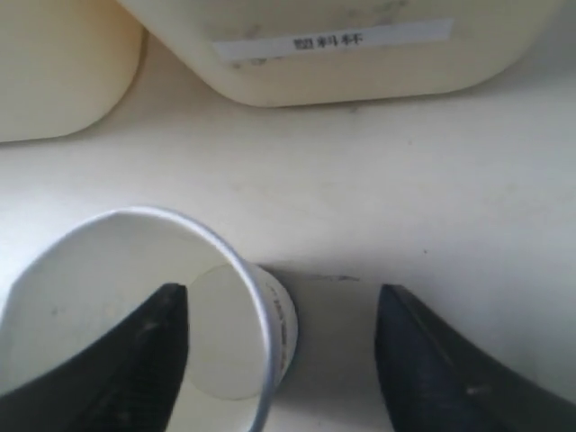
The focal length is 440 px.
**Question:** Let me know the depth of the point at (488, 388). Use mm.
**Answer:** 72 mm

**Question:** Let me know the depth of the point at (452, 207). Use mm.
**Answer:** 176 mm

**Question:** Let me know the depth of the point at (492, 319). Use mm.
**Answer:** 164 mm

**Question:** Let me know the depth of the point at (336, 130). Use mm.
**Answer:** 195 mm

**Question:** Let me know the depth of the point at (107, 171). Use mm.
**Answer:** 217 mm

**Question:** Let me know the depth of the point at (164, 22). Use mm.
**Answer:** 134 mm

